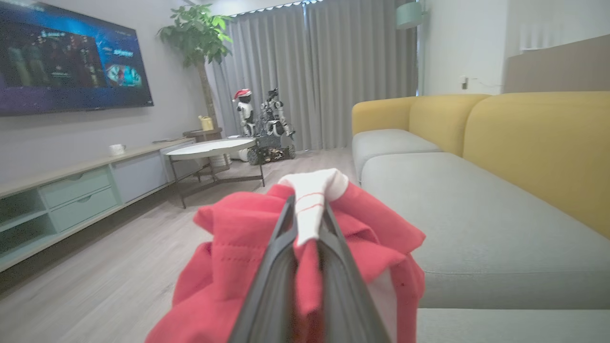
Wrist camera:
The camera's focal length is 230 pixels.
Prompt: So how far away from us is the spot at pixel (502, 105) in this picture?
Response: 107.0 centimetres.

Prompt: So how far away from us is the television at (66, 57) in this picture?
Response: 157.1 centimetres.

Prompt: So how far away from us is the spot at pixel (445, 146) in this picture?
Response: 165.5 centimetres.

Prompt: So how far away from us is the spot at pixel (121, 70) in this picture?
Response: 203.4 centimetres.

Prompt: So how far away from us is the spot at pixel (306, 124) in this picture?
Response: 378.4 centimetres.

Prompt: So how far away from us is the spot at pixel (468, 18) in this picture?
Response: 182.5 centimetres.

